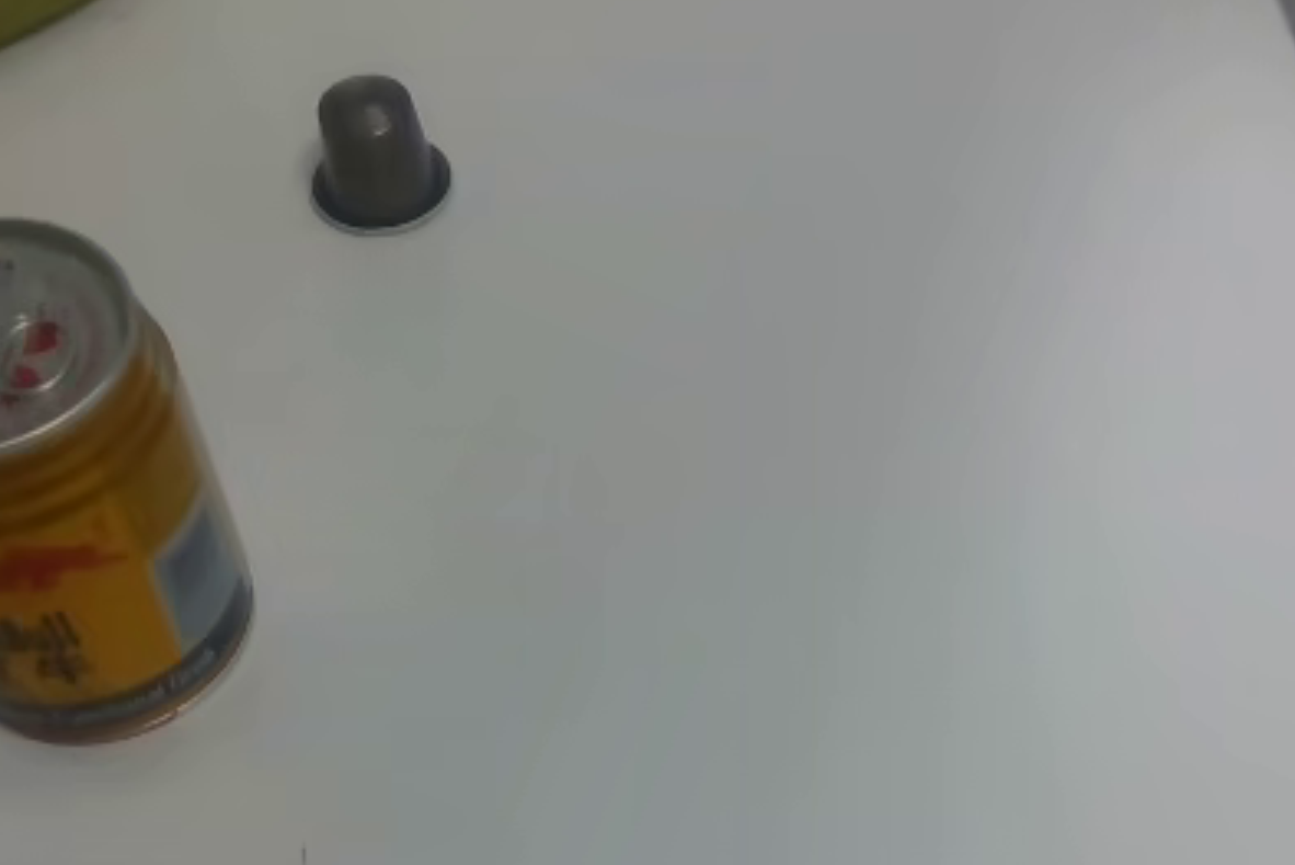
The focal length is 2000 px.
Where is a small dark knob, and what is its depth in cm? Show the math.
Location: (382, 182)
Opposite edges: (381, 77), (381, 231)
Size in pixels = 231 - 77 = 154 px
Physical size ≈ 3.9 cm
Depth = focal length × physical size / size in pixels = 2000 × 3.9 / 154 = 50.6 cm
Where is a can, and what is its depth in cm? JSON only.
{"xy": [18, 455], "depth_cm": 35.7}
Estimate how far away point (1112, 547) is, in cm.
46.0
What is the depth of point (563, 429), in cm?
48.0
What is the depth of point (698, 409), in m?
0.48
